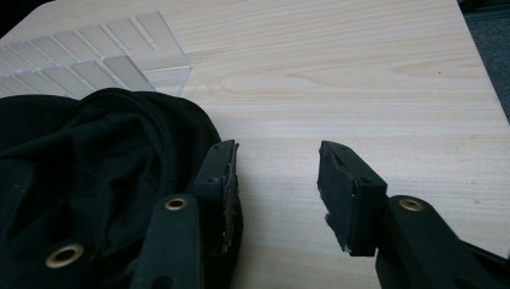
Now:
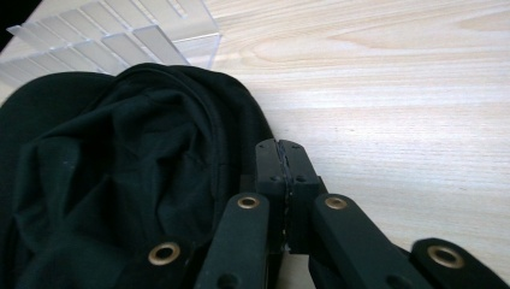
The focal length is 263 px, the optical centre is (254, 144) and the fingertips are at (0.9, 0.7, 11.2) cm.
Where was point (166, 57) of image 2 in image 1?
[136, 85]
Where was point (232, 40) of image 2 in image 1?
[201, 73]
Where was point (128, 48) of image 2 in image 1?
[98, 76]
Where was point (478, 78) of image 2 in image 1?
[409, 115]
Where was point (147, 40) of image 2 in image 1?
[117, 69]
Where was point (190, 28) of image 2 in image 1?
[162, 60]
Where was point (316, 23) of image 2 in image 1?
[278, 62]
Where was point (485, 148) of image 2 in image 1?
[415, 175]
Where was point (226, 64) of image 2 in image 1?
[194, 94]
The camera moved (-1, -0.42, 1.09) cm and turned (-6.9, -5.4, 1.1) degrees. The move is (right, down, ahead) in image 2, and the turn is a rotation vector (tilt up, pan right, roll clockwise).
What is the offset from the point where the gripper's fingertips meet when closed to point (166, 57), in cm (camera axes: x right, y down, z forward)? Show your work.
Match in image 1: (136, 85)
Lens distortion: small
With the camera's turn undone = (136, 85) rotated by (6.9, 5.4, -1.1) degrees = (160, 56)
Shift in x = 160 - 166 = -6 px, too small to triangulate
Estimated depth: about 24.2 cm
Right of the camera = (x - centre x) * depth / focal length = (166 - 254) * 24.2 / 263 = -8.1 cm
Down from the camera = (y - centre y) * depth / focal length = (57 - 144) * 24.2 / 263 = -8.0 cm
From the fingertips = (right, down, depth) - fingertips = (-8.1, -8.0, 24.2) - (0.9, 0.7, 11.2) = (-9.0, -8.7, 13.0) cm
Would the fingertips close on that exact spot? no
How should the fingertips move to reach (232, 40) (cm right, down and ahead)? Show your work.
Match in image 1: (201, 73)
Lens distortion: small
With the camera's turn undone = (201, 73) rotated by (6.9, 5.4, -1.1) degrees = (223, 40)
Shift in x = 223 - 232 = -9 px, too small to triangulate
Estimated depth: about 25.9 cm
Right of the camera = (x - centre x) * depth / focal length = (232 - 254) * 25.9 / 263 = -2.2 cm
Down from the camera = (y - centre y) * depth / focal length = (40 - 144) * 25.9 / 263 = -10.2 cm
From the fingertips = (right, down, depth) - fingertips = (-2.2, -10.2, 25.9) - (0.9, 0.7, 11.2) = (-3.1, -10.9, 14.7) cm
Would the fingertips close on that exact spot? no
